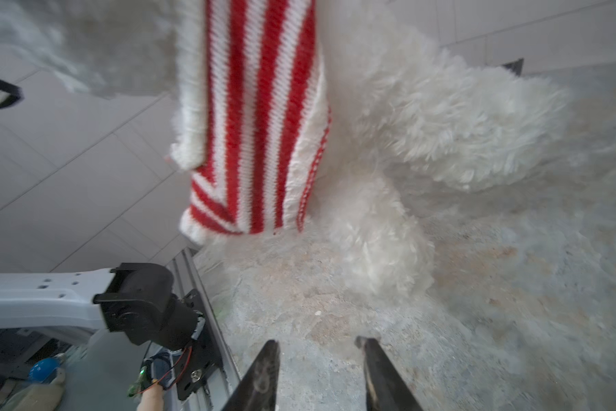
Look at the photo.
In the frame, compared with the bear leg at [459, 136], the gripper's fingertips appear lower.
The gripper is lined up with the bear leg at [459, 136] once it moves 79mm right and 70mm up.
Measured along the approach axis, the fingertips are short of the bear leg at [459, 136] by 68mm.
